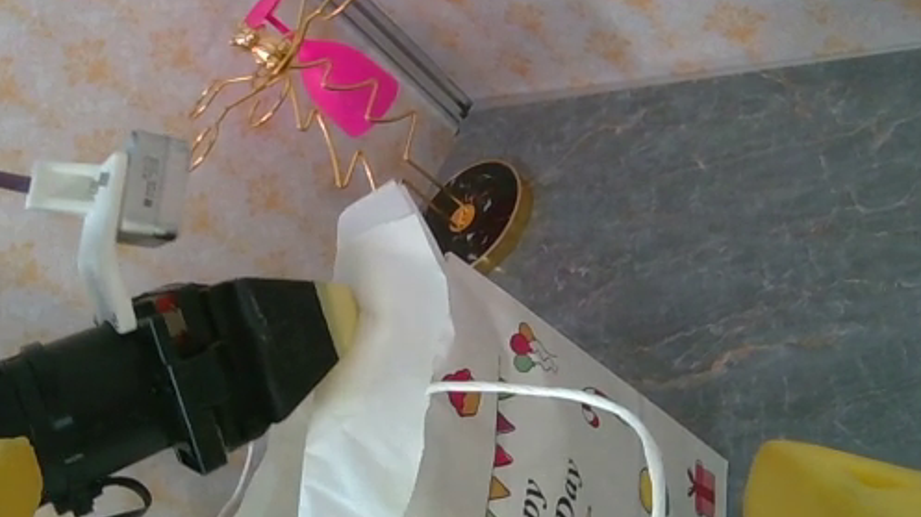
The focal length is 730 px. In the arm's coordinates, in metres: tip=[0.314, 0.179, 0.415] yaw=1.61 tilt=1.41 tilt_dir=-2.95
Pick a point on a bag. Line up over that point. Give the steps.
Bag: at (530, 514)
Where the gripper would land: below the picture
Error right in the picture ≈ -0.108 m
Error up in the picture ≈ 0.112 m
Picture right, in the arm's axes = (cos(yaw), sin(yaw)) = (cos(1.61), sin(1.61)) = (-0.039, 0.999)
Picture up, in the arm's axes = (-sin(yaw), cos(yaw)) = (-0.999, -0.039)
Move = error right × picture right + error up × picture up = -0.108 × (-0.039, 0.999) + 0.112 × (-0.999, -0.039) = (-0.108, -0.112) m
New position = tip + move = (0.314, 0.179) + (-0.108, -0.112) = (0.206, 0.067) m
Distance to move = √((-0.108)² + (-0.112)²) = 0.156 m
Already lined up (within 0.02 m)? 0.156 ≥ 0.02, so no
